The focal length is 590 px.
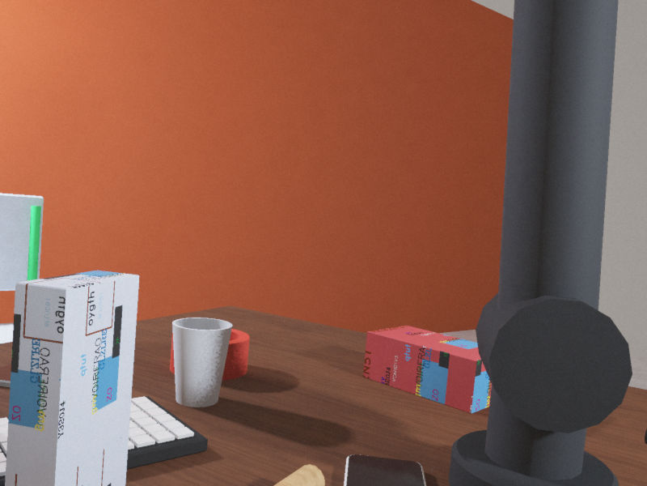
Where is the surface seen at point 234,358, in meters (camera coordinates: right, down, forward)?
(-0.116, 0.151, 0.769)

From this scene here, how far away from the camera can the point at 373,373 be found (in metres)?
0.82

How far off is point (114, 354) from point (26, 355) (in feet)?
0.21

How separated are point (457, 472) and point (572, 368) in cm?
13.4

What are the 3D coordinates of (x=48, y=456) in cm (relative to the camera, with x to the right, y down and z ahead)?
(-17.1, 13.3, 36.5)

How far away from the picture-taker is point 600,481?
47.2cm

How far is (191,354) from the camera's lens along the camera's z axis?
25.43 inches

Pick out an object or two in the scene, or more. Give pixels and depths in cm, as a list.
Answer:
- box [429, 366]: 75.6 cm
- cup [200, 359]: 64.7 cm

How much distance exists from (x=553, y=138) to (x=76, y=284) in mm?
363

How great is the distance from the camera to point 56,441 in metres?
0.36

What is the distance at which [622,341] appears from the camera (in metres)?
0.44

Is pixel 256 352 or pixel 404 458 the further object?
pixel 256 352

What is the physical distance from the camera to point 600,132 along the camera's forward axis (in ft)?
1.50

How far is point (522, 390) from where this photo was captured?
1.479 ft

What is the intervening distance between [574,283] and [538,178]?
8.7 centimetres

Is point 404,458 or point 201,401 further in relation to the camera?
point 201,401

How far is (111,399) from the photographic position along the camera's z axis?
41.9 cm

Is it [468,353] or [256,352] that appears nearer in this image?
[468,353]
